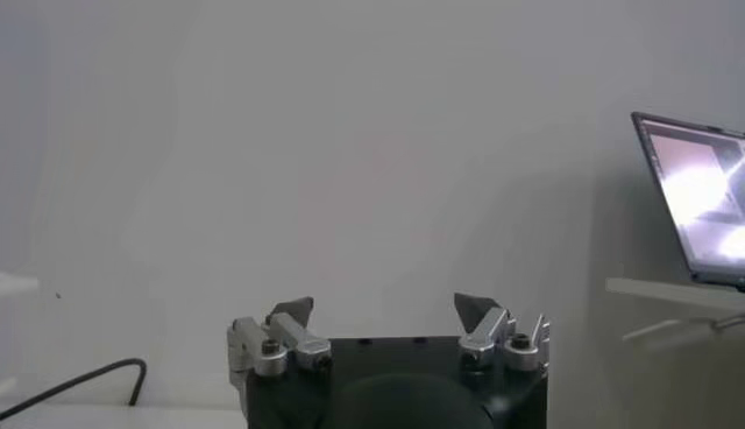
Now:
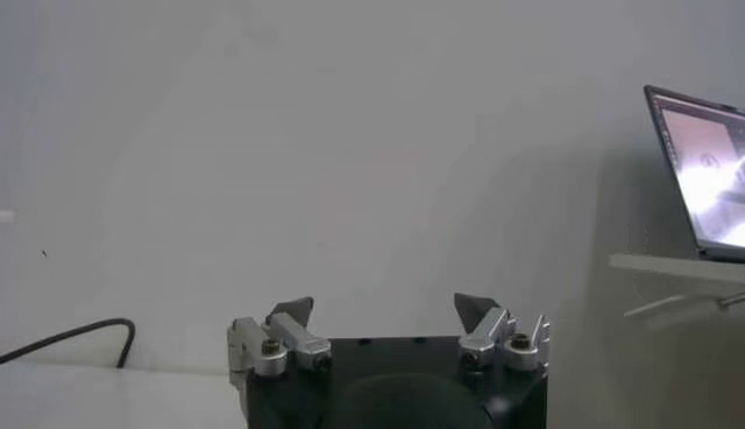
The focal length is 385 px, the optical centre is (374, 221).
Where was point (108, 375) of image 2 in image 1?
[121, 412]
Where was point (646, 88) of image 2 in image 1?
[634, 114]
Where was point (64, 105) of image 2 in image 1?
[76, 153]
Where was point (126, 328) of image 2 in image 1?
[138, 368]
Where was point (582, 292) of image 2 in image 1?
[582, 313]
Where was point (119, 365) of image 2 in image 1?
[131, 403]
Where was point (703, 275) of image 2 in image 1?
[695, 301]
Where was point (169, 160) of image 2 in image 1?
[176, 201]
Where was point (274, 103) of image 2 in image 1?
[275, 142]
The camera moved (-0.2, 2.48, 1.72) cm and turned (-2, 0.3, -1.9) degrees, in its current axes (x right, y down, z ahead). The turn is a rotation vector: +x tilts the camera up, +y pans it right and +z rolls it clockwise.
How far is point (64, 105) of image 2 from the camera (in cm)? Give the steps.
In image 1: (76, 153)
Lens distortion: small
Corrected for the turn = (76, 153) rotated by (2, -0.3, 1.9) degrees = (73, 129)
Disparity in y = 129 - 105 = 24 px
Pixels from centre = 129 - 221 = -92 px
Depth = (focal length × move down - pixels from centre × move ahead) / disparity = (385 × 2.48 - (-92) × 1.72) / 24 = (954.8 - (-158.24)) / 24 = 1113.04 / 24 = 46.4 cm
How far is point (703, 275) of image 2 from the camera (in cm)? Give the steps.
In image 1: (695, 301)
Lens distortion: small
Corrected for the turn = (695, 301) rotated by (2, -0.3, 1.9) degrees = (687, 297)
Disparity in y = 297 - 275 = 22 px
Pixels from centre = 297 - 221 = 76 px
Depth = (focal length × move down - pixels from centre × move ahead) / disparity = (385 × 2.48 - 76 × 1.72) / 22 = (954.8 - 130.72) / 22 = 824.08 / 22 = 37.5 cm
